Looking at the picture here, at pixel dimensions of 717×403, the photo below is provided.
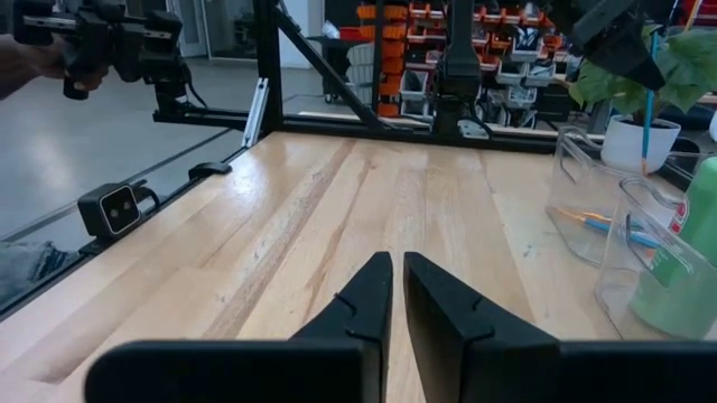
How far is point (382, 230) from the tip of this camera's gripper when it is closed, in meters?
0.319

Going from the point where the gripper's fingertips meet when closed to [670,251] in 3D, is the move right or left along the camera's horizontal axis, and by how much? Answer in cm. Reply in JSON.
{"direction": "right", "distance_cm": 20.9}

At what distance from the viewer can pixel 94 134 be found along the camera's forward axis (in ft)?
10.547

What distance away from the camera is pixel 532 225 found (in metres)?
0.451

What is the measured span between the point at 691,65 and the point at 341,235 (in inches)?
20.63

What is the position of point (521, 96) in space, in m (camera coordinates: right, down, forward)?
(0.967, -0.648, 2.172)

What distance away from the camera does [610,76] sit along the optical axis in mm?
556

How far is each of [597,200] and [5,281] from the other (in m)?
0.874

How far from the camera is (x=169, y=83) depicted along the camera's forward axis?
30.54 inches

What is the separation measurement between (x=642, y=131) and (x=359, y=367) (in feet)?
2.327

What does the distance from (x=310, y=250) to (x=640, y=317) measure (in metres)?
0.307

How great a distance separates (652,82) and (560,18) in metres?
0.119

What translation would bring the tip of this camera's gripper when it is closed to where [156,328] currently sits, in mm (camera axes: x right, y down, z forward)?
(-174, 81, 176)

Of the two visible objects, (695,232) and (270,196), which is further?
(270,196)

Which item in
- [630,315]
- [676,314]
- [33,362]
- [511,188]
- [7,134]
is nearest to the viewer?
[33,362]

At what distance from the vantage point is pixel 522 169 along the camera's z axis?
611 mm

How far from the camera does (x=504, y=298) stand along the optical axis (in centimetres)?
33.2

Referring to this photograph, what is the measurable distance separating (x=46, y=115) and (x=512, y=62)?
4.384m

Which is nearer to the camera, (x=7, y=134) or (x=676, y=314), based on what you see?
(x=676, y=314)

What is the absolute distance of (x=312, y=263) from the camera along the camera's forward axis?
36.6 centimetres

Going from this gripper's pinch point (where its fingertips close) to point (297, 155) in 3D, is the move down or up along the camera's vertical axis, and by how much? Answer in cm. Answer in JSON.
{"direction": "up", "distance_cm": 10.5}

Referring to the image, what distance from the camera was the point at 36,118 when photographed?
3.564 metres

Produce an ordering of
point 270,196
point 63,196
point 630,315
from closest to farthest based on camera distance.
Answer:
point 630,315 → point 270,196 → point 63,196

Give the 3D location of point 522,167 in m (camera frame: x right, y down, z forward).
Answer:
(0.278, -0.063, 0.622)

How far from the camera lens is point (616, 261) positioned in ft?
1.038

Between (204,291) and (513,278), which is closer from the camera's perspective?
(204,291)

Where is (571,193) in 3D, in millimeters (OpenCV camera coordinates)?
(236, -12, 403)
